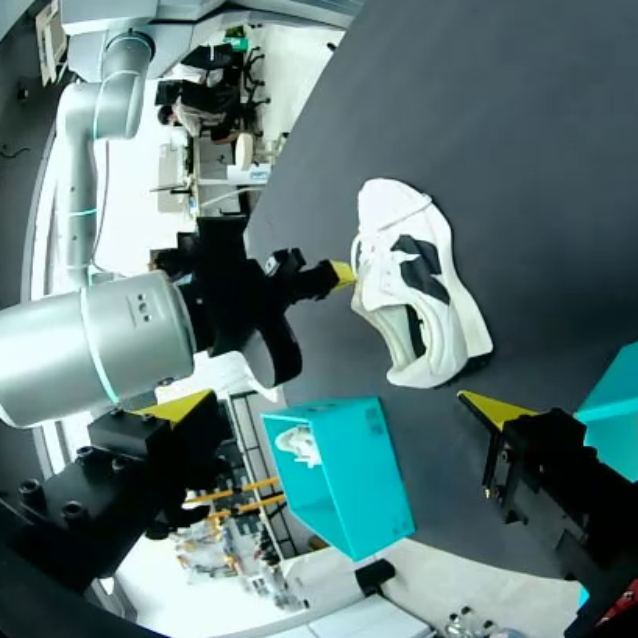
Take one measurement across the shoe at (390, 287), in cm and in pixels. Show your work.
Physical span ≈ 12.9 cm
Endpoints: (353, 301), (453, 264)
Span in pixels = √((453 − 353)² + (301 − 264)²) = 107 px
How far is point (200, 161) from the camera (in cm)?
316.7
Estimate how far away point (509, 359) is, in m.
0.329
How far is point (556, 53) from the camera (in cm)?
22.2
